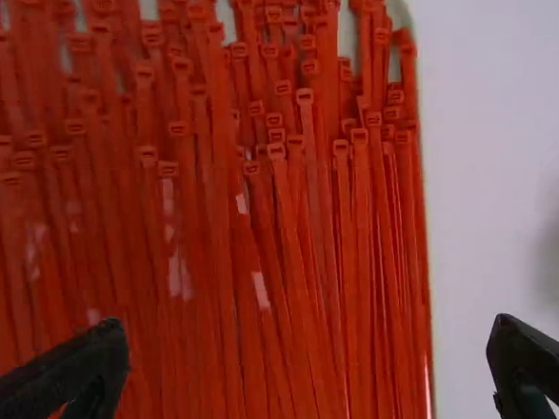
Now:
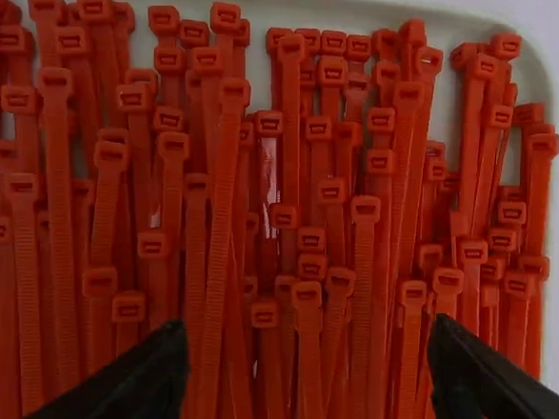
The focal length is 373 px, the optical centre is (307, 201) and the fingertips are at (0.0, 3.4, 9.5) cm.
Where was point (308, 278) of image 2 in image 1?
[275, 142]
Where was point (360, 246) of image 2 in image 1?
[304, 119]
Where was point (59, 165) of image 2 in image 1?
[110, 83]
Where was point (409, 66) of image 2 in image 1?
[320, 7]
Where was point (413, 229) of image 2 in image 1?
[336, 109]
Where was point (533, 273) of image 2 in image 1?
[411, 129]
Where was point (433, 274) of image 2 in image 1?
[351, 133]
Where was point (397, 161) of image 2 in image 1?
[320, 66]
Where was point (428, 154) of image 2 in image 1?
[340, 64]
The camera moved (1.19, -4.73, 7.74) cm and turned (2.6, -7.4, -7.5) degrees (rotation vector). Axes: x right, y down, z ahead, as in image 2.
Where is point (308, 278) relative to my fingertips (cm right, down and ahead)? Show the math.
Same point in image 1: (275, 142)
Lens distortion: small
Without the rotation = (275, 142) rotated by (-2.6, 7.4, 7.5) degrees = (330, 159)
Disparity in y = 159 - 278 = -119 px
Pixels from centre = 159 - 201 = -42 px
Depth = (focal length * move down - pixels from centre * move ahead) / disparity = (373 * (-4.73) - (-42) * 7.74) / (-119) = (-1764.29 - (-325.08)) / (-119) = -1439.21 / (-119) = 12.1 cm
Right of the camera = (x - centre x) * depth / focal length = (308 - 307) * 12.1 / 373 = 0.0 cm
Down from the camera = (y - centre y) * depth / focal length = (278 - 201) * 12.1 / 373 = 2.5 cm
From the fingertips = (right, down, depth) - fingertips = (0.0, 2.5, 12.1) - (0.0, 3.4, 9.5) = (0.0, -0.9, 2.6) cm
Between the fingers? no
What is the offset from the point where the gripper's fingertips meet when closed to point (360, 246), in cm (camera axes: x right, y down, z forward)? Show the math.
Same point in image 1: (304, 119)
Lens distortion: small
Without the rotation = (304, 119) rotated by (-2.6, 7.4, 7.5) degrees = (362, 139)
Disparity in y = 139 - 246 = -107 px
Pixels from centre = 139 - 201 = -62 px
Depth = (focal length * move down - pixels from centre * move ahead) / disparity = (373 * (-4.73) - (-62) * 7.74) / (-107) = (-1764.29 - (-479.88)) / (-107) = -1284.41 / (-107) = 12.0 cm
Right of the camera = (x - centre x) * depth / focal length = (360 - 307) * 12.0 / 373 = 1.7 cm
Down from the camera = (y - centre y) * depth / focal length = (246 - 201) * 12.0 / 373 = 1.4 cm
From the fingertips = (right, down, depth) - fingertips = (1.7, 1.4, 12.0) - (0.0, 3.4, 9.5) = (1.7, -2.0, 2.5) cm
Between the fingers? no
